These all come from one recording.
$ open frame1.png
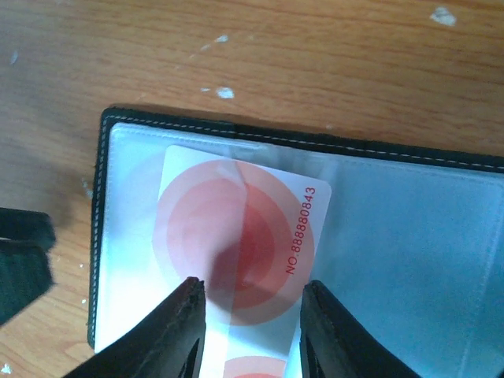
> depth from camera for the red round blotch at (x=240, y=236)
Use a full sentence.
The distance from the camera to the red round blotch at (x=240, y=236) is 4.1 inches.
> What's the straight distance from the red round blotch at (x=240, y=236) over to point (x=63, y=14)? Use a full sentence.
Point (x=63, y=14) lies at a distance from the red round blotch at (x=240, y=236) of about 4.6 inches.
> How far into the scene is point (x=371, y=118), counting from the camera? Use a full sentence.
The estimated depth of point (x=371, y=118) from the camera is 3.7 inches.
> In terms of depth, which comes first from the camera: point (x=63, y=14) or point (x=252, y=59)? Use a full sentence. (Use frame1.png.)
Of point (x=63, y=14) and point (x=252, y=59), the camera is closer to point (x=252, y=59).
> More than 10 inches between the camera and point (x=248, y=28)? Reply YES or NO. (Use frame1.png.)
NO
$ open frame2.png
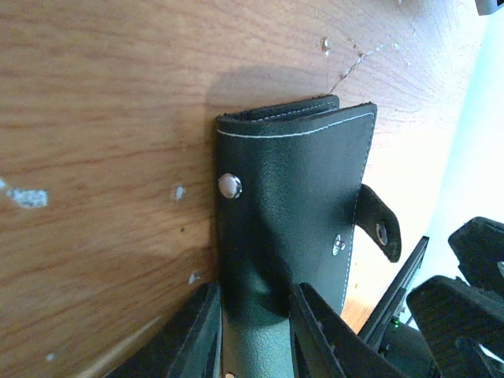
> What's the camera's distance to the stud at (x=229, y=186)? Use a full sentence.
Along the camera's viewing axis, the stud at (x=229, y=186) is 3.0 inches out.
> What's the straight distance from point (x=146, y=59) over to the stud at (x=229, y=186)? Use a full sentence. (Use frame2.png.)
The distance of point (x=146, y=59) from the stud at (x=229, y=186) is about 1.3 inches.
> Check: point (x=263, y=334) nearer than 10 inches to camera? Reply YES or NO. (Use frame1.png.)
YES
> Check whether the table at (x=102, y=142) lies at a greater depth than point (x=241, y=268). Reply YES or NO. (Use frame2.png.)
NO
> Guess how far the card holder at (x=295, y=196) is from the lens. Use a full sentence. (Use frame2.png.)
The z-distance from the camera to the card holder at (x=295, y=196) is 3.3 inches.
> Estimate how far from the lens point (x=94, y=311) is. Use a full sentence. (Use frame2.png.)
From where the picture was taken, point (x=94, y=311) is about 2.6 inches away.
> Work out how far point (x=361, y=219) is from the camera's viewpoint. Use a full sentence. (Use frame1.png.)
The distance between the lens and point (x=361, y=219) is 3.8 inches.
